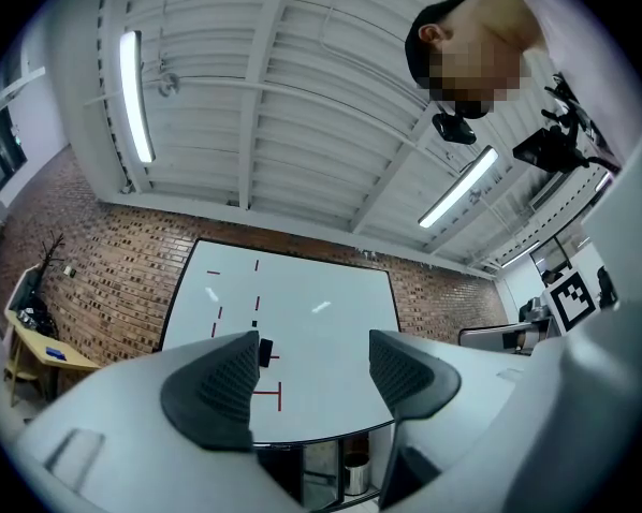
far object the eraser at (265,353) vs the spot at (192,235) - the spot at (192,235)
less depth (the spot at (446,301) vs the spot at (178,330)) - the spot at (178,330)
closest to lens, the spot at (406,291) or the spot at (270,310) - the spot at (270,310)
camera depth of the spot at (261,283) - 0.75m
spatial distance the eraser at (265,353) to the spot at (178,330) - 0.38m
